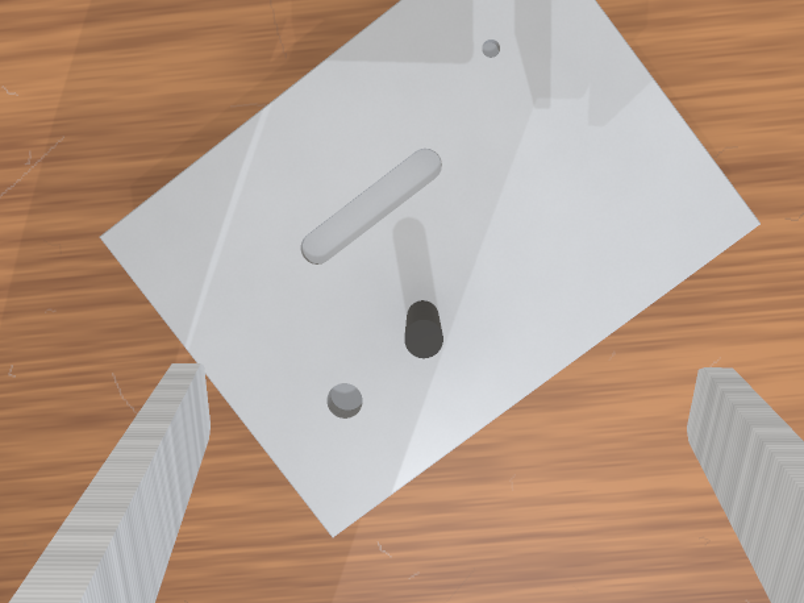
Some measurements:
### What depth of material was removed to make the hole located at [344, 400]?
roughly 0.010m

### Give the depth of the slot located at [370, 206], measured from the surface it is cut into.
roughly 0.004m

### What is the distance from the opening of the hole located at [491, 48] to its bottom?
roughly 0.005m

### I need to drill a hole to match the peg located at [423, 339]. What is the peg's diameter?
roughly 0.011m

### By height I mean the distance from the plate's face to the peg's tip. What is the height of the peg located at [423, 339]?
roughly 0.044m

